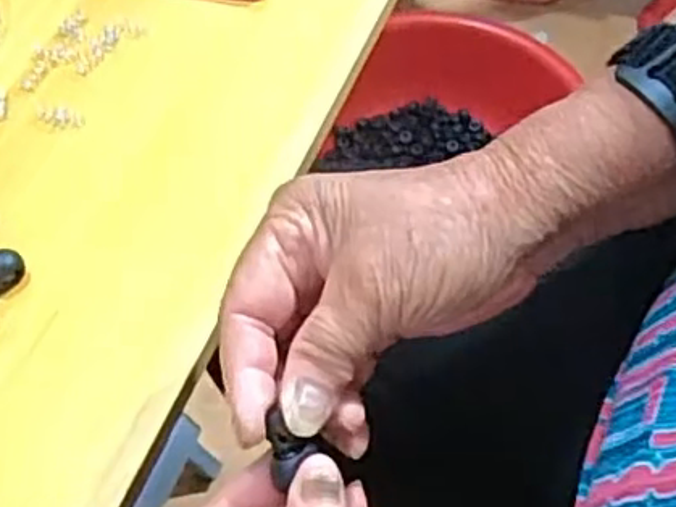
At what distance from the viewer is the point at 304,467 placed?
0.30m

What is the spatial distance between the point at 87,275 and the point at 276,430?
151 millimetres

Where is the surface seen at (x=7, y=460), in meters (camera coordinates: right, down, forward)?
(-0.131, 0.081, 0.368)

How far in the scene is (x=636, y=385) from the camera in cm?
33.2

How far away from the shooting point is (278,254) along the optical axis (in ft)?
1.04

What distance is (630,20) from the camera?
47.26 inches

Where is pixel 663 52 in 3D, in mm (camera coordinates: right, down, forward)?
(110, -68, 316)

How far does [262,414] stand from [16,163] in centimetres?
21.0

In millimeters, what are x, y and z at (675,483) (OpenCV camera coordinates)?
(96, 65, 279)

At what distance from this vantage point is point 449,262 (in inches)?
12.14

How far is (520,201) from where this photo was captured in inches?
12.37

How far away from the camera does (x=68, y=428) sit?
0.38 m

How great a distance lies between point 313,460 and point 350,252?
0.07 meters

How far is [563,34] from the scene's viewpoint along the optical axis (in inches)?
47.65

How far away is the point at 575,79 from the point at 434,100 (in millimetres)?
160

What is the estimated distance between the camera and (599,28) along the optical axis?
1.21m
